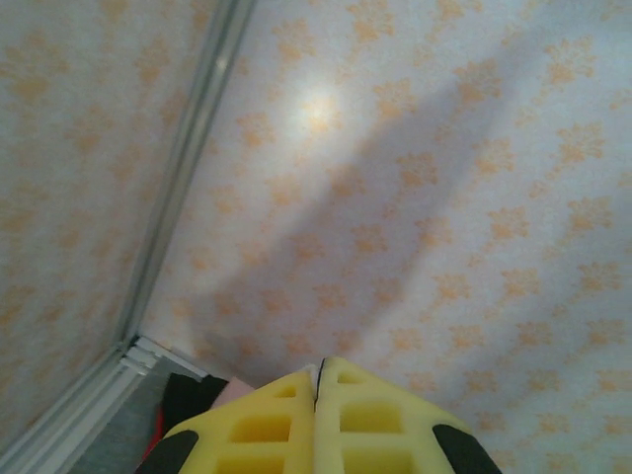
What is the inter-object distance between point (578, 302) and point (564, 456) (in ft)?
1.040

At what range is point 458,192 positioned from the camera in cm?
50.9

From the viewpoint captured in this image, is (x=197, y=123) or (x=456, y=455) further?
(x=197, y=123)

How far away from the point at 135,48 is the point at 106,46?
0.133 feet

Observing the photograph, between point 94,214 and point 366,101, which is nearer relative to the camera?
point 94,214

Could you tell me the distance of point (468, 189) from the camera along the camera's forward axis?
50.4 centimetres

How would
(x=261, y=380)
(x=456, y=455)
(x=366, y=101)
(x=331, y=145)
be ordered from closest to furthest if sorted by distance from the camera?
(x=456, y=455)
(x=366, y=101)
(x=331, y=145)
(x=261, y=380)

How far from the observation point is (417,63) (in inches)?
17.87

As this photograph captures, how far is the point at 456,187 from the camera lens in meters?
0.506

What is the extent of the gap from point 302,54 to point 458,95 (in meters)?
0.195

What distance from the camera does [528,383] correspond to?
24.14 inches

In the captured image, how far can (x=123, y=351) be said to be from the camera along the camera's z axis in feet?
2.362

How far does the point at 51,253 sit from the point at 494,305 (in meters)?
0.570

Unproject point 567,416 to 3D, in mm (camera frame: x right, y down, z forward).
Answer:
(415, 289, 623)

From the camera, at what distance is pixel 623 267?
1.646ft

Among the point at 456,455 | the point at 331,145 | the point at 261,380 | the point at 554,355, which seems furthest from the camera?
the point at 261,380

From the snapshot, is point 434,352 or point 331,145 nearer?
point 331,145

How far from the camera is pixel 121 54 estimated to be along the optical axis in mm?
338

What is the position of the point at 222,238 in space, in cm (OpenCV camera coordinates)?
(-14.2, 0.1, 62.5)

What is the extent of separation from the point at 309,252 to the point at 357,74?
0.262 m

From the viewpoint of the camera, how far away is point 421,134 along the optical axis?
1.601ft

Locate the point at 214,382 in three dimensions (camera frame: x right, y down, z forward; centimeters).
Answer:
(-16.1, 24.2, 64.6)

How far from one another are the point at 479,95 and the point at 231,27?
0.305 meters
